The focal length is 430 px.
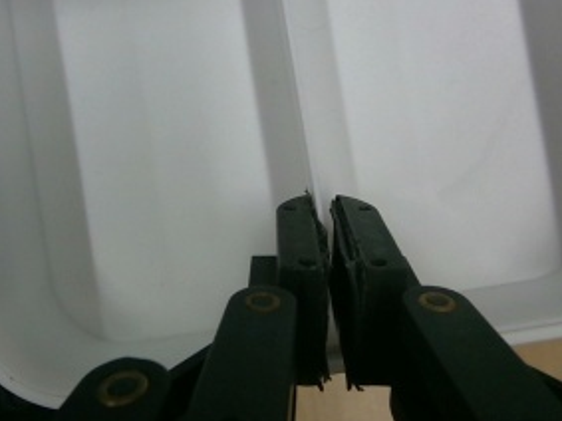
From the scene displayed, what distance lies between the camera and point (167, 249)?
0.629 ft

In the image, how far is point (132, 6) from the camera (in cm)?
19.3

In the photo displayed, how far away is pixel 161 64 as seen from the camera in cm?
19.2

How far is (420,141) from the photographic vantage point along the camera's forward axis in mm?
190

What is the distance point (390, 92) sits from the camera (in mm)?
191

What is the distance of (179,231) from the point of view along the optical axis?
0.192 meters

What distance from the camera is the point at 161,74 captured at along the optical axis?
0.631 ft
